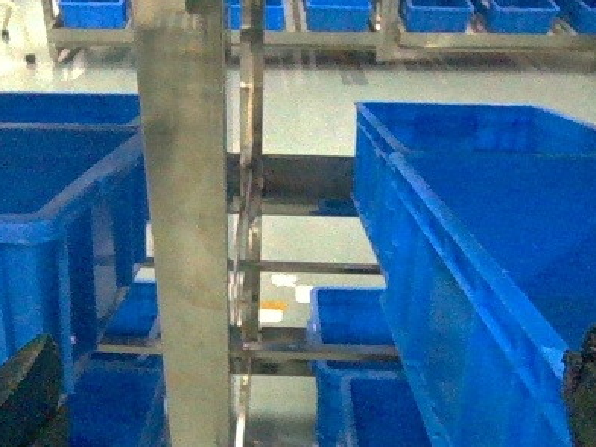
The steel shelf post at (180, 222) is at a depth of 0.294 m.
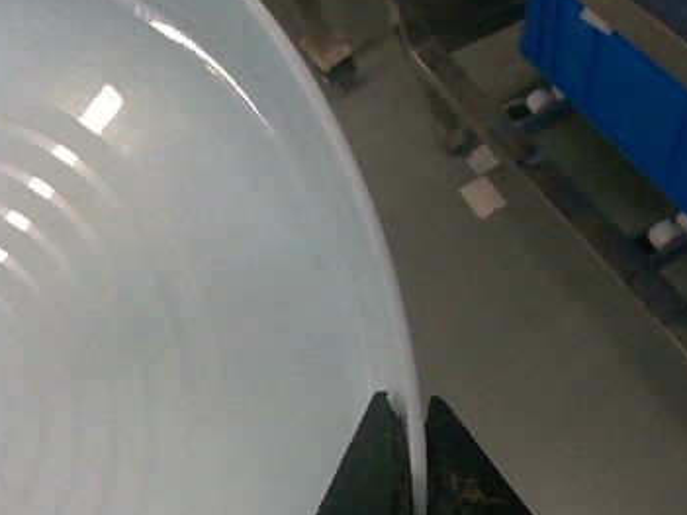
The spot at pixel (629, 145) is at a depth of 0.884 m.
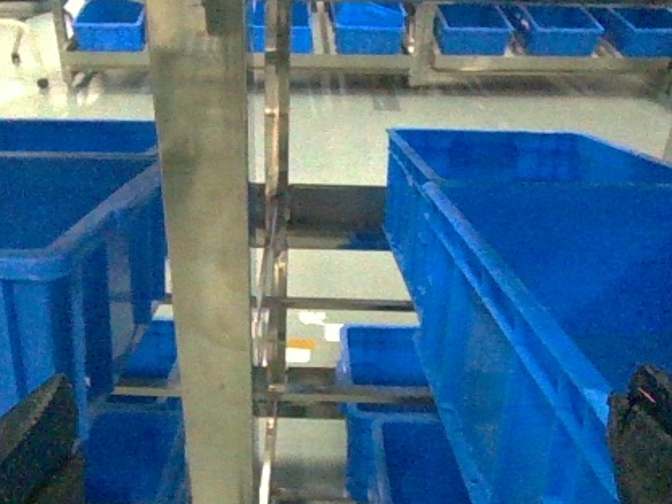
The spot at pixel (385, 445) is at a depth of 0.967 m.
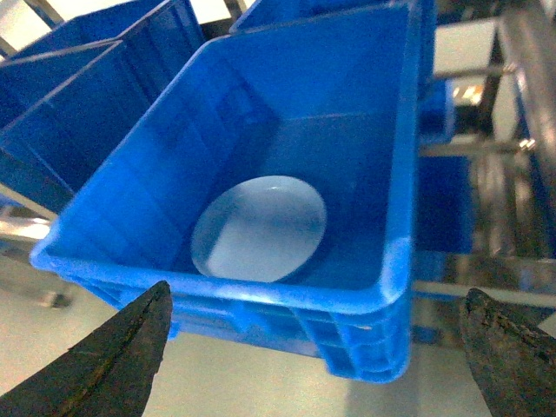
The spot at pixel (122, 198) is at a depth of 0.406 m.
